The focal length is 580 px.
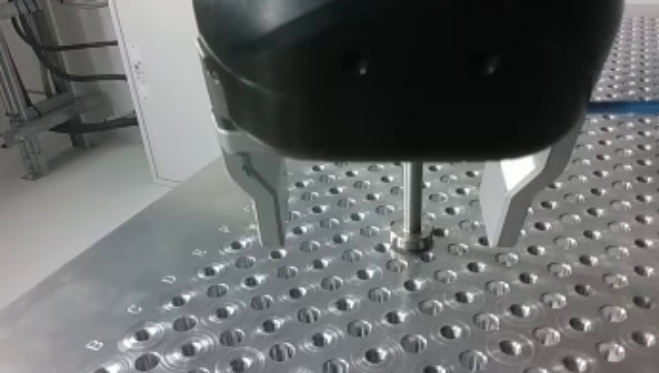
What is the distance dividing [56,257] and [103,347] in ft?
4.68

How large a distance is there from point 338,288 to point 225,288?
4.5 centimetres

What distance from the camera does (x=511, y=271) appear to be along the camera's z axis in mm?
229

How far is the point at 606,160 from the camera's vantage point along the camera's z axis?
12.09 inches

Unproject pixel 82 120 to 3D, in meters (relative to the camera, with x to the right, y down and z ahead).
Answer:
(-0.838, -0.223, 2.003)

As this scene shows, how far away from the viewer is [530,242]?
0.24 m

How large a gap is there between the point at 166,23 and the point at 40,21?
616mm

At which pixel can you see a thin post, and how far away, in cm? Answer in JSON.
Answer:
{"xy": [414, 200], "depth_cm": 23.9}

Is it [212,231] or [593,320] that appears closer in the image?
[593,320]

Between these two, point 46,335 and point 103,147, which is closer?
point 46,335

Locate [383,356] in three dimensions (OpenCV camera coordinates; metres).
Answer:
(0.018, 0.057, 0.192)

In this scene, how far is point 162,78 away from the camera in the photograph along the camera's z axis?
157.3 cm

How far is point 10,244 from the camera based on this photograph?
1.55 meters

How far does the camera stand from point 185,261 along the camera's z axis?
24.7 cm

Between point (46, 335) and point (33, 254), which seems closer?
point (46, 335)

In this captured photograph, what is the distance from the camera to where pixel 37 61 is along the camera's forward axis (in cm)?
189.2

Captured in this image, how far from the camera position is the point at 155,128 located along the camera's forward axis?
1676mm

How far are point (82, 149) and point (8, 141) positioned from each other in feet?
1.00
